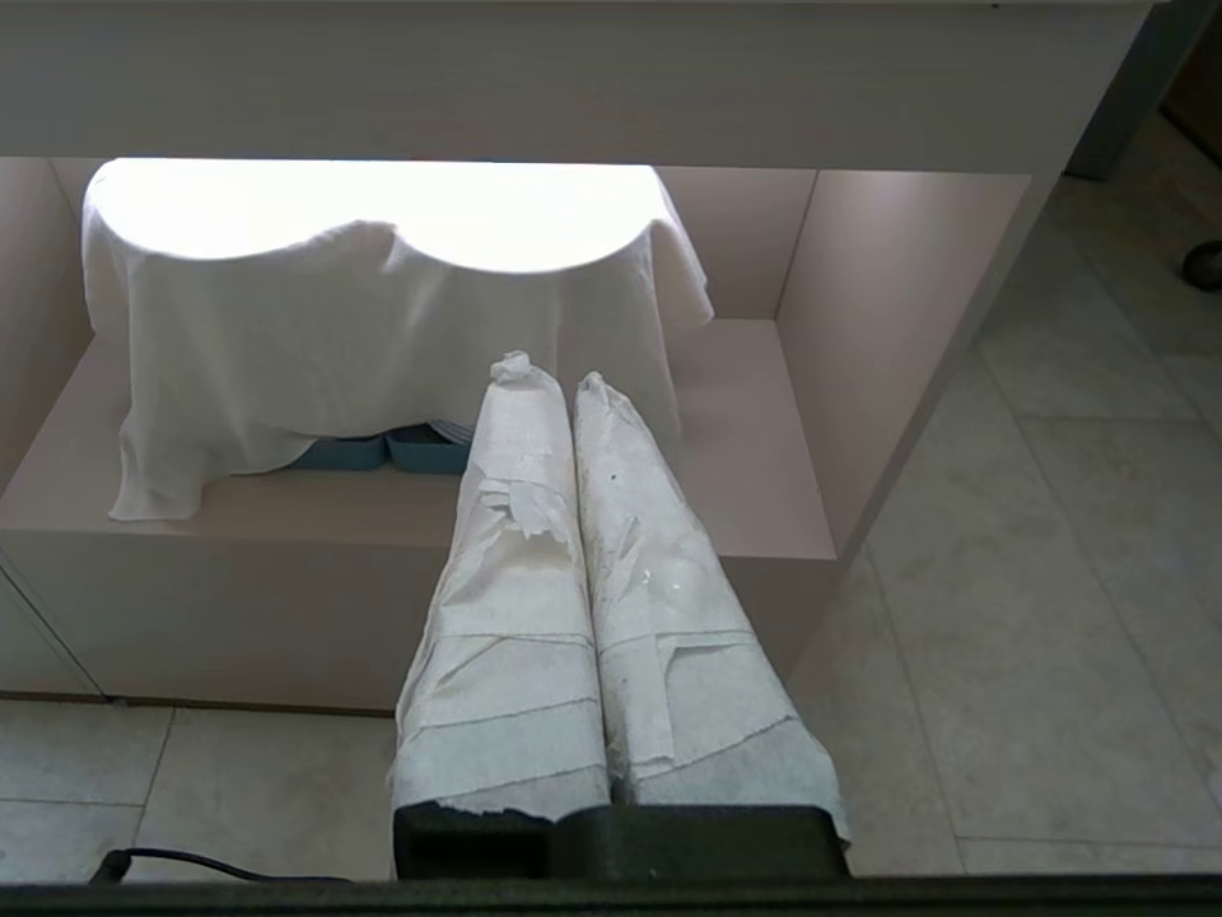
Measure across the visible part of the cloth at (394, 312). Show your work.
Physical size ≈ 51.5 cm
Edges: (128, 341), (705, 279)
Size in the image = √((705 − 128)² + (341 − 279)²) = 580 px
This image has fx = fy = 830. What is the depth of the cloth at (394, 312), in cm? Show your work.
Depth = focal length × physical size ÷ size in the image = 830 × 51.5 ÷ 580 = 73.7 cm
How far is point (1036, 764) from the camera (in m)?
1.051
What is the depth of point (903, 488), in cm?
131.4
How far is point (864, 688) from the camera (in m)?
1.110
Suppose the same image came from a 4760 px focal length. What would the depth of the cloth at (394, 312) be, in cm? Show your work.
Depth = focal length × physical size ÷ size in the image = 4760 × 51.5 ÷ 580 = 422.7 cm
